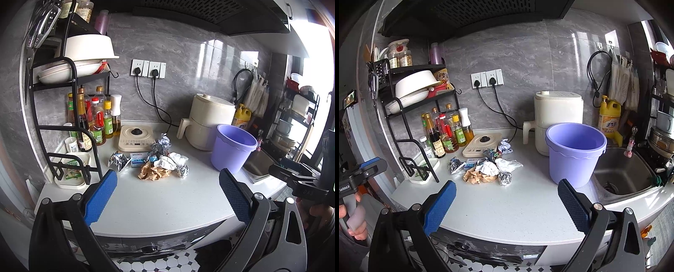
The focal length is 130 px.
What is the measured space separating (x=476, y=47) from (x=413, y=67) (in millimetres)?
350

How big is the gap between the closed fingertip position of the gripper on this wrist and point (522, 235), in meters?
0.239

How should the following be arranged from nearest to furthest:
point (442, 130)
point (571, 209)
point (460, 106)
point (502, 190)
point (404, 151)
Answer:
point (571, 209)
point (502, 190)
point (404, 151)
point (442, 130)
point (460, 106)

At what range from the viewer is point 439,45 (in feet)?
1.753

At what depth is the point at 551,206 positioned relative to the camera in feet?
1.073

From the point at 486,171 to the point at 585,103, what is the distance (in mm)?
619

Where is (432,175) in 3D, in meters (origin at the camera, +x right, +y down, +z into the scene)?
(-0.343, 0.149, 0.507)

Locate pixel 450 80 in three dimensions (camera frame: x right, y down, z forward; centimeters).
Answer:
(-33.3, -37.4, 65.0)

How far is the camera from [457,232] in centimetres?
28.8

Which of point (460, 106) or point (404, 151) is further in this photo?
point (460, 106)

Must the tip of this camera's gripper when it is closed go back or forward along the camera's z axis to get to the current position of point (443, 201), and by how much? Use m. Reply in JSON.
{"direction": "back", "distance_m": 0.048}

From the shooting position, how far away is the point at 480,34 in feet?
1.629

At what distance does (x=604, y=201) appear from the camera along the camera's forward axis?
277 millimetres

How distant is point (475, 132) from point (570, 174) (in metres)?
0.616

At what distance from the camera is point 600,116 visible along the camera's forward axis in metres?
0.553

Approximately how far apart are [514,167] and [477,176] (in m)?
0.142

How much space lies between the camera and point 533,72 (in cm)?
57.3

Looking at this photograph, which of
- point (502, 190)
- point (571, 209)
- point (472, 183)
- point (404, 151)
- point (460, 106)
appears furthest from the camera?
point (460, 106)

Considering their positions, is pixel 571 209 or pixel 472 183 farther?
pixel 472 183

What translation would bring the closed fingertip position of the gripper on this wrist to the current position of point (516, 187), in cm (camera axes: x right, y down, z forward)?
(2.9, 11.2, 28.6)

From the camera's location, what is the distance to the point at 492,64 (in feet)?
1.903

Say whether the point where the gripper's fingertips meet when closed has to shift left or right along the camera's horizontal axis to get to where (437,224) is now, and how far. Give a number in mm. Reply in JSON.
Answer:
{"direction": "left", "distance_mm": 50}

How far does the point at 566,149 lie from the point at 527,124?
0.970 ft

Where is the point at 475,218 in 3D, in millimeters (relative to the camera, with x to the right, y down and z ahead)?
(-89, 218, 320)

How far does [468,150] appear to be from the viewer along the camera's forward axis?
0.617 metres

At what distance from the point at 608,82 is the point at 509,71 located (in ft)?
1.825

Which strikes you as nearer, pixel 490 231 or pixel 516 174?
pixel 490 231
